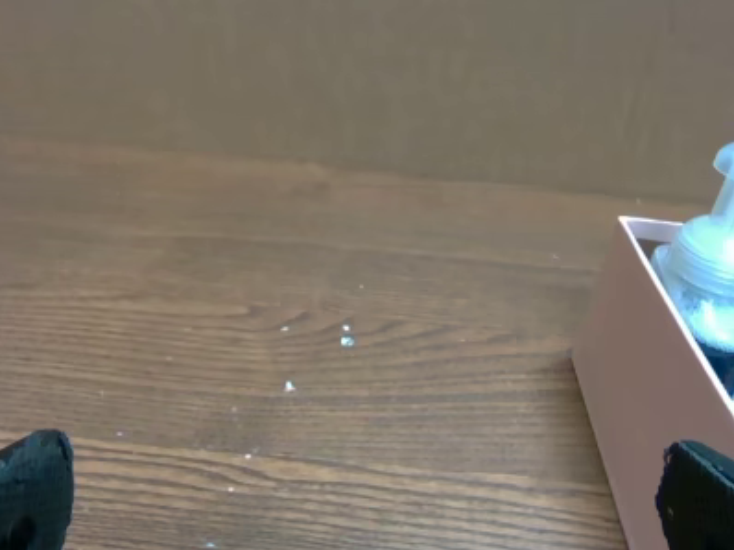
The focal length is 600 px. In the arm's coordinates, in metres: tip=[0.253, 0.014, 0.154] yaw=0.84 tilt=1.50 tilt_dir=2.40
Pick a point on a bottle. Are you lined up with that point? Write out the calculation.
Bottle: pixel (714, 266)
Where the gripper would land if lowered vertically: below the picture
Gap right in the picture ≈ 0.154 m
Gap up in the picture ≈ 0.154 m
Picture right, in the arm's axes = (cos(yaw), sin(yaw)) = (cos(0.84), sin(0.84)) = (0.667, 0.745)
Picture up, in the arm's axes = (-sin(yaw), cos(yaw)) = (-0.745, 0.667)
Move = gap right × picture right + gap up × picture up = 0.154 × (0.667, 0.745) + 0.154 × (-0.745, 0.667) = (-0.012, 0.217) m
Target = tip + move = (0.253, 0.014) + (-0.012, 0.217) = (0.241, 0.231) m
Length of the move = √((-0.012)² + 0.217²) = 0.217 m
Lined up (within 0.02 m)? 0.217 ≥ 0.02, so no
